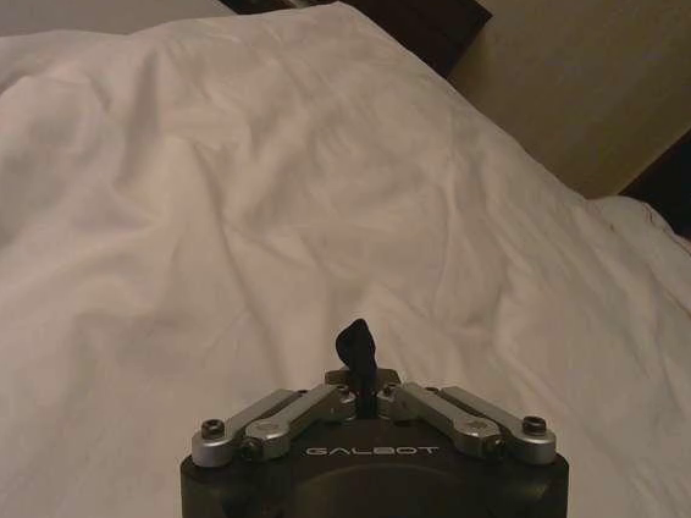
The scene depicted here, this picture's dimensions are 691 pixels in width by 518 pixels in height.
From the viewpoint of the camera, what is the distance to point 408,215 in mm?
490

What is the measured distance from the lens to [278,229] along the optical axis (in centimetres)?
33.6

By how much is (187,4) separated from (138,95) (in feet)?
3.15

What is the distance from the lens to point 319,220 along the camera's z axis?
0.38 meters

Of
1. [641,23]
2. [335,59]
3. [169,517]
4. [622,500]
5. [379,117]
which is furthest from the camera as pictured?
[641,23]

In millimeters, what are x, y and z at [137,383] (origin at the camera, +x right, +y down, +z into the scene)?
(-85, 50, 192)

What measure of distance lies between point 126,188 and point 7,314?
0.11m

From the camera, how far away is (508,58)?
3100 mm

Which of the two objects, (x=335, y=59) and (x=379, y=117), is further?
(x=335, y=59)

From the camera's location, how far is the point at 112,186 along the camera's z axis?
0.28m

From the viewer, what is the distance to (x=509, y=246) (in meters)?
0.63

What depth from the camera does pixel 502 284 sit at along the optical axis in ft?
1.71

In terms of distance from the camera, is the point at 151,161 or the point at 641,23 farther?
the point at 641,23

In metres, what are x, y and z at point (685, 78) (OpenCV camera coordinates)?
(2.084, -1.104, 3.011)

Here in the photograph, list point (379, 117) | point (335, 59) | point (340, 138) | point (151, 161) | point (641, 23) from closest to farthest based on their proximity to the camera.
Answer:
point (151, 161)
point (340, 138)
point (379, 117)
point (335, 59)
point (641, 23)

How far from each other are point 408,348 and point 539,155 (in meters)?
3.37

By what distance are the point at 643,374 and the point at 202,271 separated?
0.56m

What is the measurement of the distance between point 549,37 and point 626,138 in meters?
0.85

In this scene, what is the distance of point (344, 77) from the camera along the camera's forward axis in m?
0.78

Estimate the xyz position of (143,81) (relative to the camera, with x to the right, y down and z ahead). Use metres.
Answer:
(-0.160, -0.141, 0.378)

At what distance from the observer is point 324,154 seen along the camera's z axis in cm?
48.5

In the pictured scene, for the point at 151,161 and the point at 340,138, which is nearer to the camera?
the point at 151,161

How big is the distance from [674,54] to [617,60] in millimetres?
311
